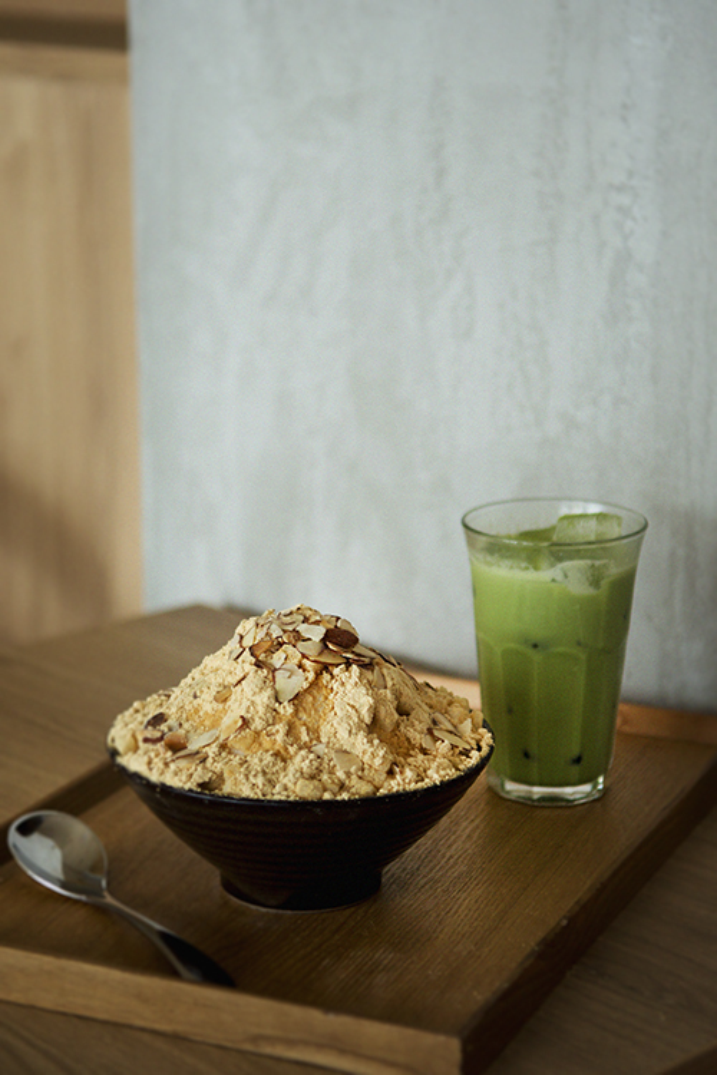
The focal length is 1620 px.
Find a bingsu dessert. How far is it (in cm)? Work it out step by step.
Position in the image: (300, 720)
Endpoints: (116, 720), (481, 720)
Apparent span = 481 - 116 = 365 px
Real span: about 15.3 cm
Distance = focal length * real span / apparent span = 1620 * 15.3 / 365 = 67.9 cm
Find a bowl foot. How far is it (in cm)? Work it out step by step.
Position in the image: (309, 893)
Endpoints: (230, 895), (380, 886)
Apparent span = sqrt((380 - 230)^2 + (895 - 886)^2) = 150 px
Real span: about 6.5 cm
Distance = focal length * real span / apparent span = 1620 * 6.5 / 150 = 70.2 cm
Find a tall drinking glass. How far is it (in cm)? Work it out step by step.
Position in the image: (551, 639)
Endpoints: (548, 803), (554, 502)
Apparent span = sqrt((554 - 548)^2 + (803 - 502)^2) = 301 px
Real span: about 14.5 cm
Distance = focal length * real span / apparent span = 1620 * 14.5 / 301 = 78.0 cm
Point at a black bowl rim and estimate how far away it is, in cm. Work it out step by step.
Position in the image: (306, 801)
Endpoints: (131, 781), (478, 776)
Apparent span = sqrt((478 - 131)^2 + (781 - 776)^2) = 347 px
Real span: about 14.2 cm
Distance = focal length * real span / apparent span = 1620 * 14.2 / 347 = 66.3 cm
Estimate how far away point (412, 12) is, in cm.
93.1
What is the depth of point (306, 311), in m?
1.030
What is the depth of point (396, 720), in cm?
68.6
